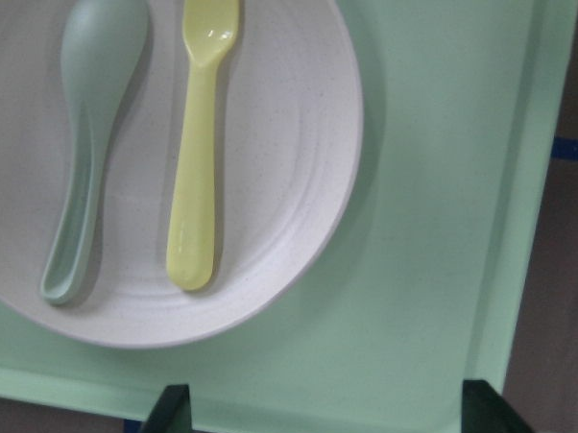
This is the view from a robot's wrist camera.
What lateral offset separates the grey-green spoon from the gripper's fingertips? Roughly is fine. Write numbers in words. -> left: nine centimetres
Along the tool's pointing axis, how far past the tip is the grey-green spoon? Roughly is fine. Write numbers in words. -> five centimetres
How big is the gap between the gripper tips and the plate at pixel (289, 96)? Roughly is fine. Write numbers in words. -> thirteen centimetres
Give the vertical distance between the gripper's pointing direction and the grey-green spoon in the hand-mounted camera view. Roughly is fine. Write numbers in words. -> up: fourteen centimetres
